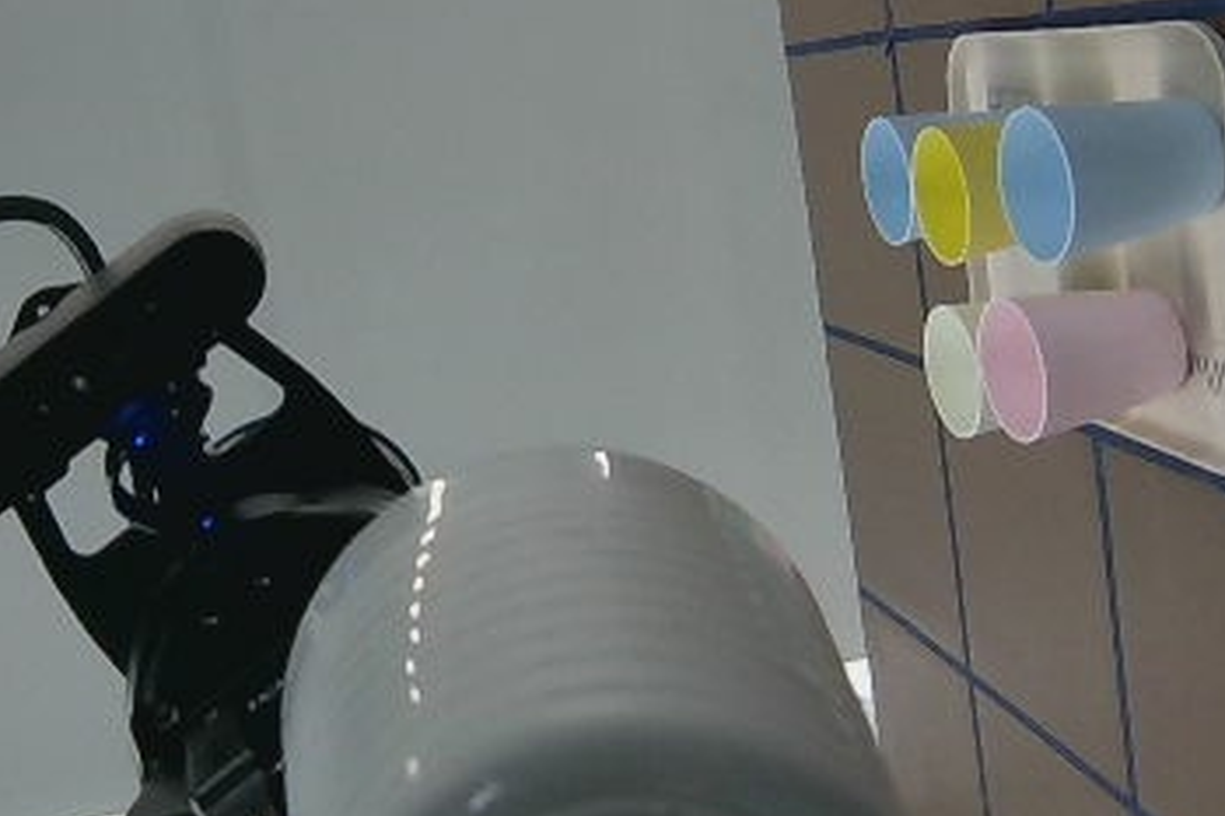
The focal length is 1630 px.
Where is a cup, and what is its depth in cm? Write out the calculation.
Pixel: (1069, 362)
Endpoints: (1071, 294), (1096, 418)
Apparent size = √((1096 − 1071)² + (418 − 294)²) = 126 px
Actual size ≈ 6.4 cm
Depth = focal length × actual size ÷ apparent size = 1630 × 6.4 ÷ 126 = 82.8 cm
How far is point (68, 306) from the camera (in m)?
0.332
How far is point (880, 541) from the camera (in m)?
1.371
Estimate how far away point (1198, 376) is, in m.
0.823
